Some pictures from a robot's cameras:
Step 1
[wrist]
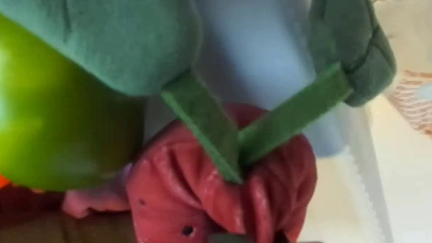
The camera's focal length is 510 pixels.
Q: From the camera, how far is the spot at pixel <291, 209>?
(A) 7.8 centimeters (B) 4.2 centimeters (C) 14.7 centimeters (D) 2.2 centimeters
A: (C)
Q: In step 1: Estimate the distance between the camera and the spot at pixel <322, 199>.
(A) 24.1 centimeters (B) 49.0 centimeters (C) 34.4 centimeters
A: (A)
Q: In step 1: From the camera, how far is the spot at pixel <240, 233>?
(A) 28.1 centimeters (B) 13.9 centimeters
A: (B)
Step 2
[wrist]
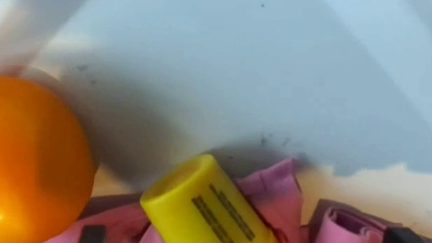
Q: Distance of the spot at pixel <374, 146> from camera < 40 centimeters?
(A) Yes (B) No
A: (A)
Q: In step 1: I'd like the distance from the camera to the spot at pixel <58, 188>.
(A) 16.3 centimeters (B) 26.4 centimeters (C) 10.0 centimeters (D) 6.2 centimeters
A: (A)
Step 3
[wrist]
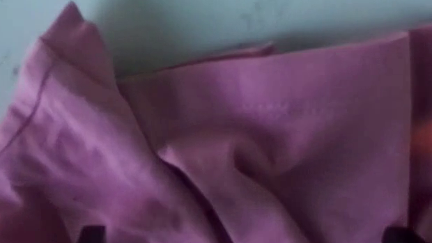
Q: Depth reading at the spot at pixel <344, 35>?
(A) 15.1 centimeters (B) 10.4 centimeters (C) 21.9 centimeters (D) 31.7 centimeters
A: (A)
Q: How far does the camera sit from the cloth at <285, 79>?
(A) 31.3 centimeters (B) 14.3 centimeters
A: (B)
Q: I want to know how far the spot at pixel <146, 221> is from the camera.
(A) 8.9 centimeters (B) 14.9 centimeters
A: (B)
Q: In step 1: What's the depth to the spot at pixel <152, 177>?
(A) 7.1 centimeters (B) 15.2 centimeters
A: (B)
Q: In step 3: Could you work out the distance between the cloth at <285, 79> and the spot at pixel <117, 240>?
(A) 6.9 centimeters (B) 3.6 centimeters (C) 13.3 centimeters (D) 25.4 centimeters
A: (A)
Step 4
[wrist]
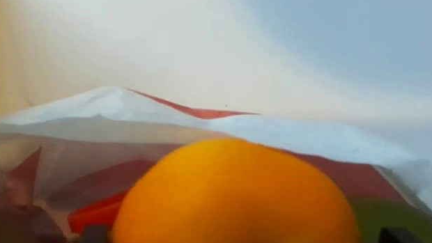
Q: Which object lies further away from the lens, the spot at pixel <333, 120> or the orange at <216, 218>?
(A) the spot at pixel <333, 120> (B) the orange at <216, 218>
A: (A)
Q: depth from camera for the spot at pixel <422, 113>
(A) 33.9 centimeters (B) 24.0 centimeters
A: (B)
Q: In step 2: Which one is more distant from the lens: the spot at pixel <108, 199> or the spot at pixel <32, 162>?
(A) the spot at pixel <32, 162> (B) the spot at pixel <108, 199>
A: (B)
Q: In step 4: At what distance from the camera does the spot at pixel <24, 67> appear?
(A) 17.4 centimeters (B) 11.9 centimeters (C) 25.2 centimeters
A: (C)
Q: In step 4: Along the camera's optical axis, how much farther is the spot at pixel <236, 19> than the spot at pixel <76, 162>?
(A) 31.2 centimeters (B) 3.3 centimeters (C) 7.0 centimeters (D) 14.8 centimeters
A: (B)
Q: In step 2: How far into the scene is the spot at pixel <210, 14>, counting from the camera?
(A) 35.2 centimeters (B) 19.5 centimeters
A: (B)
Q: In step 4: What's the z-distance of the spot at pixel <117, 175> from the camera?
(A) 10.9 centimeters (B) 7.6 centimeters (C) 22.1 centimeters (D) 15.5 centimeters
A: (C)
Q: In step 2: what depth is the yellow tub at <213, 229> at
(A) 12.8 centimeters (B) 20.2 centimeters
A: (B)
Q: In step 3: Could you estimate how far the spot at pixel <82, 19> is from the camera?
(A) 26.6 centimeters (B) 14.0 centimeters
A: (B)
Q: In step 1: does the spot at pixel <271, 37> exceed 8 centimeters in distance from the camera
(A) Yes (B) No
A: (A)
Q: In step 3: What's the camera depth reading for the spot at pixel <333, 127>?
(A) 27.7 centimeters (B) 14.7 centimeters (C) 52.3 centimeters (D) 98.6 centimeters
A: (B)
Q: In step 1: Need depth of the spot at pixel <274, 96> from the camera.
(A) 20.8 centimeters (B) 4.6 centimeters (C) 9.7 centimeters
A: (A)
